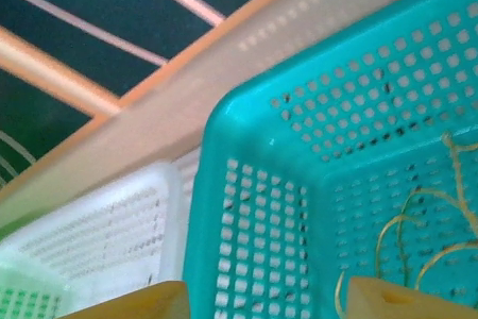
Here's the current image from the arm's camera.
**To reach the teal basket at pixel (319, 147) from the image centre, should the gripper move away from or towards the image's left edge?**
Away from.

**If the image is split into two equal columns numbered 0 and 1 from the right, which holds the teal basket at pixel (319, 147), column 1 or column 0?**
Column 0.

